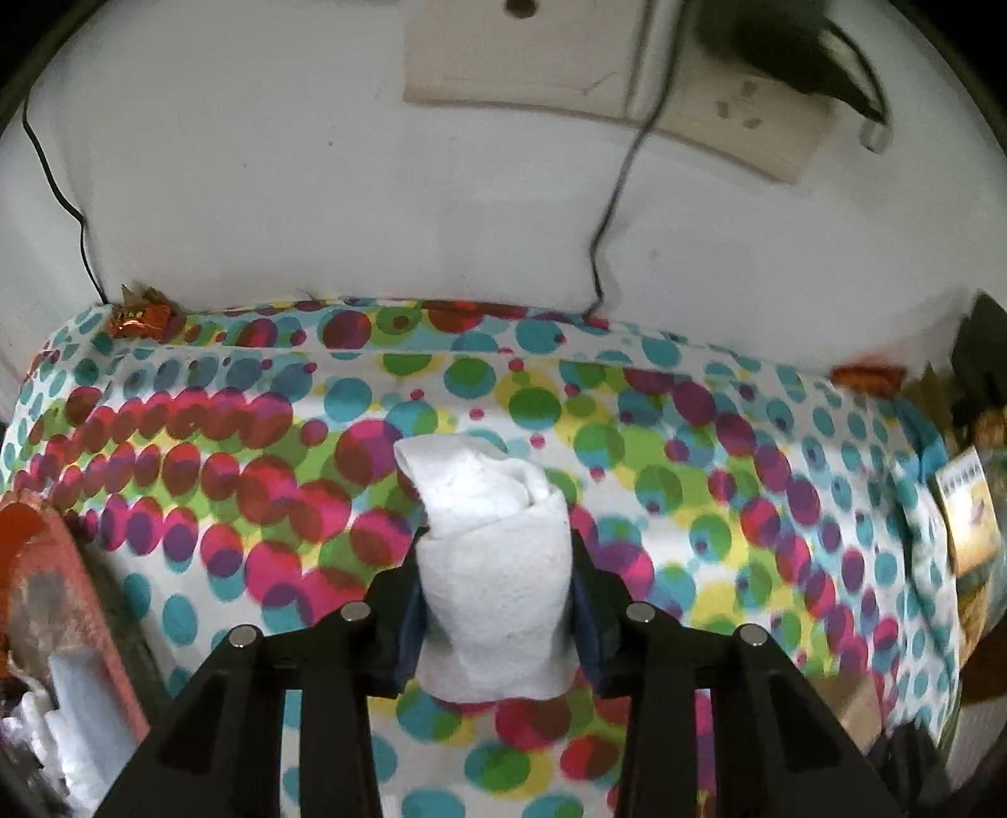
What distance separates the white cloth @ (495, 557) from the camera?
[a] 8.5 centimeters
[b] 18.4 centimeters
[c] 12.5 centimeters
a
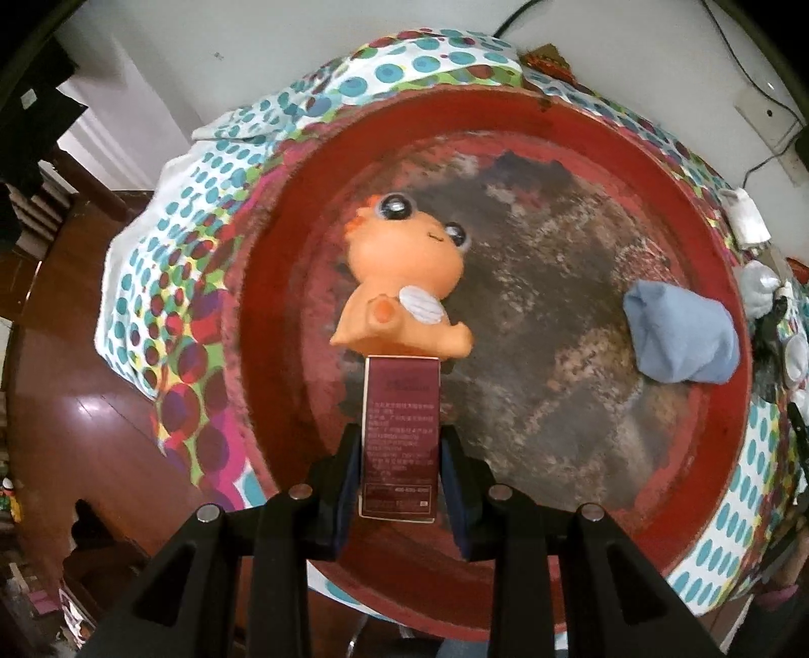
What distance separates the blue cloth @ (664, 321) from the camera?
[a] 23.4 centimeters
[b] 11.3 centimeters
b
